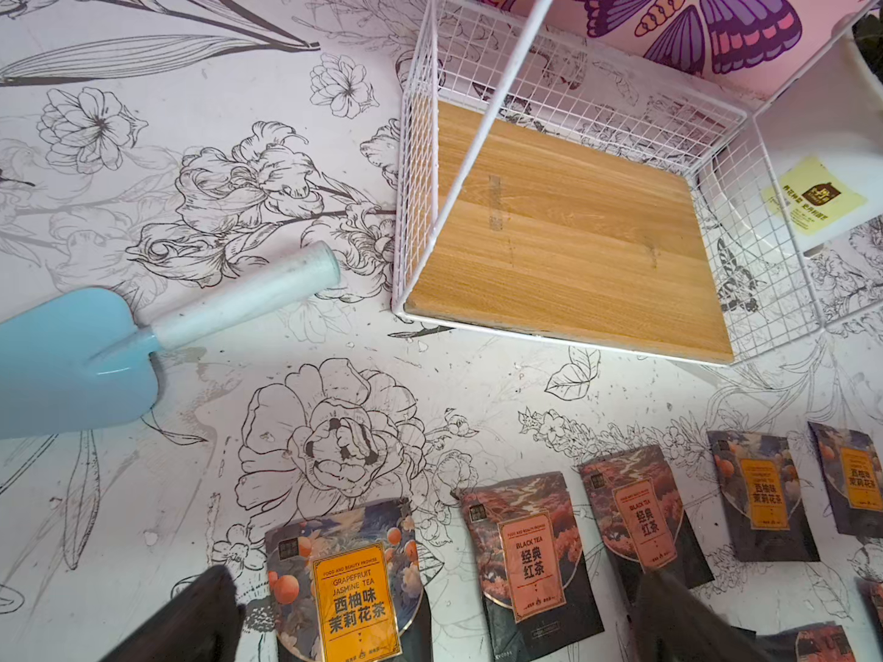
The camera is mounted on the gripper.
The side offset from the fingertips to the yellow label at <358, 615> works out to 1.6 in to the left.
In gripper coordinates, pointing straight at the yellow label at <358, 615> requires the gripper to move down.
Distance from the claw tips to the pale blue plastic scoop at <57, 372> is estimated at 8.6 in.
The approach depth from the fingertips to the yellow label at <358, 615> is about 2.6 in.
